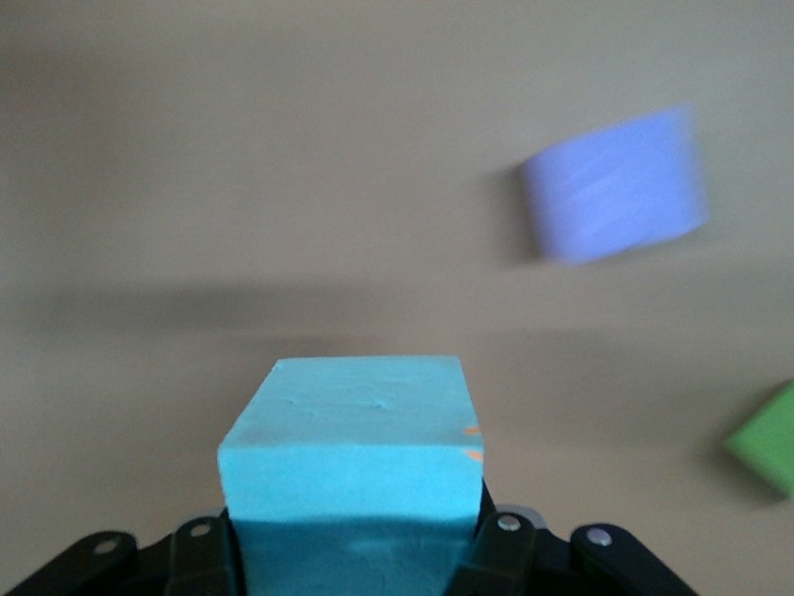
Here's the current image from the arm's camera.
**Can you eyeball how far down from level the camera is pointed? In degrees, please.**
81

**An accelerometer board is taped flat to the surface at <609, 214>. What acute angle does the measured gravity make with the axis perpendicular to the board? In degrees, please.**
3

